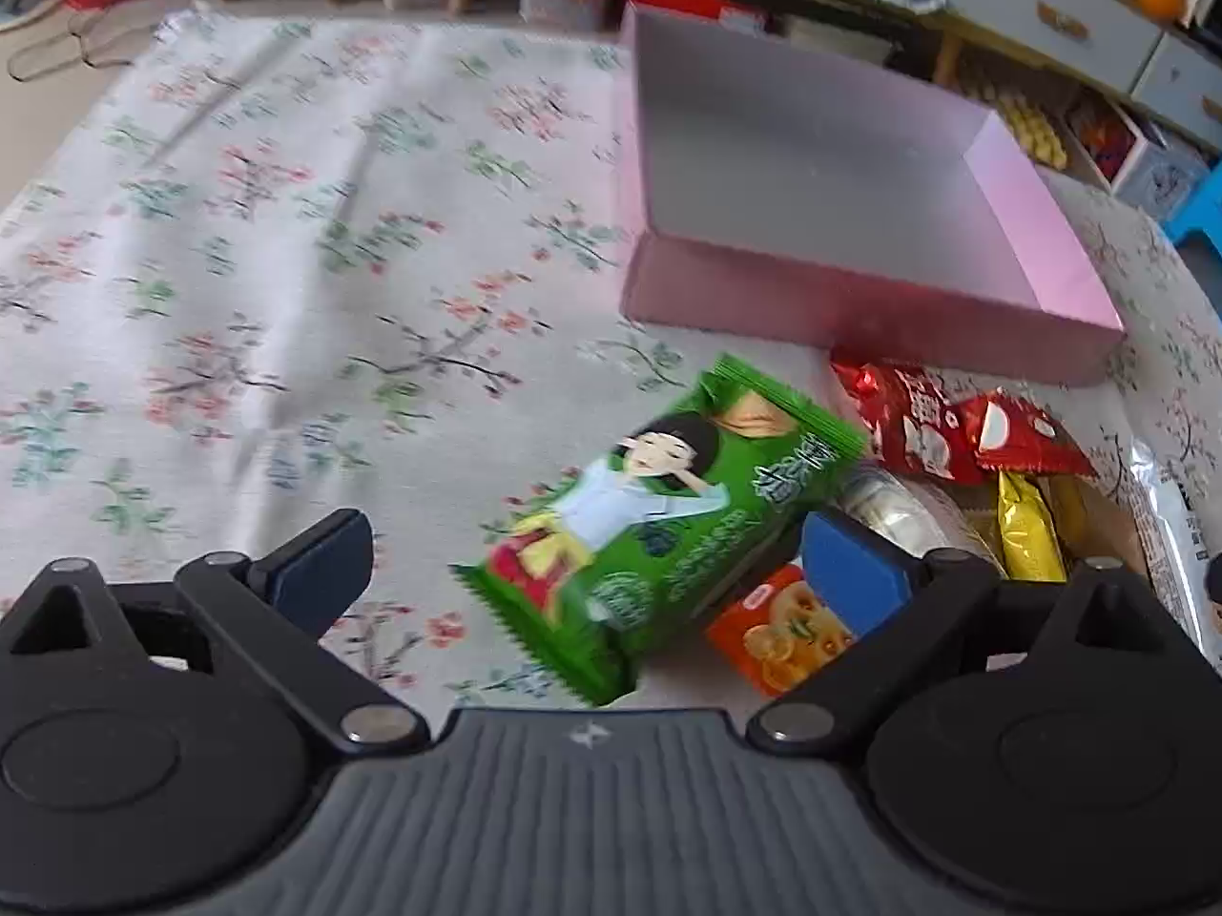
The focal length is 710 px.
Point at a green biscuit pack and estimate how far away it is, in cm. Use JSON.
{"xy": [670, 524], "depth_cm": 17.4}
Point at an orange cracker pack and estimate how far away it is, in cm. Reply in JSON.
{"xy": [775, 634], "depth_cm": 16.3}
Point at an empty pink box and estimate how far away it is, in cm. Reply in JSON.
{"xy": [870, 295], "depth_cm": 25.7}
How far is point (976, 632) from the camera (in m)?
0.080
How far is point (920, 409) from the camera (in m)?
0.237
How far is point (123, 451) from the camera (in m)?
0.201
